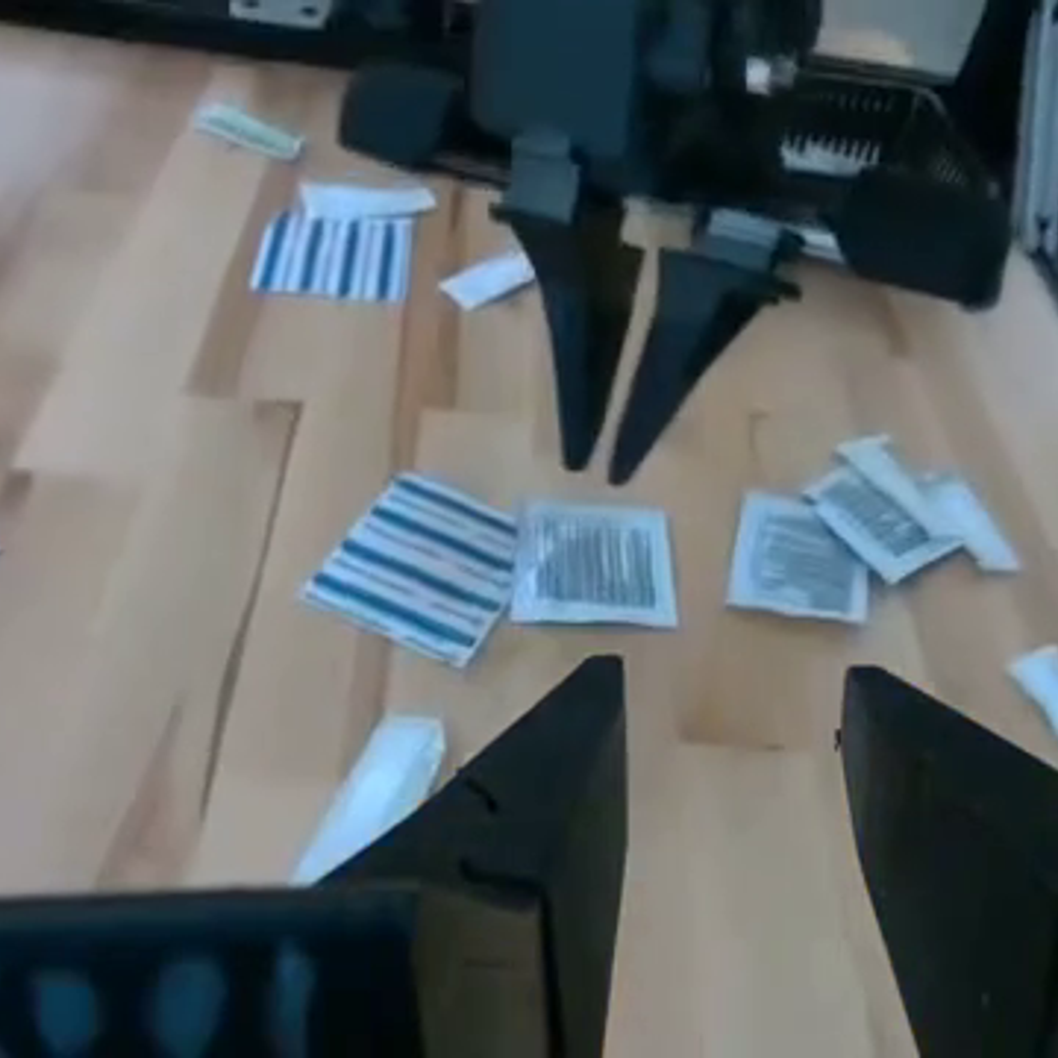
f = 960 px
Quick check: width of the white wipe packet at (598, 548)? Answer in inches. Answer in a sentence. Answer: For the white wipe packet at (598, 548), the width is 2.1 in.
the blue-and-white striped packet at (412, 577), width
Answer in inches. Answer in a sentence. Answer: The real-world width of the blue-and-white striped packet at (412, 577) is close to 2.3 in.
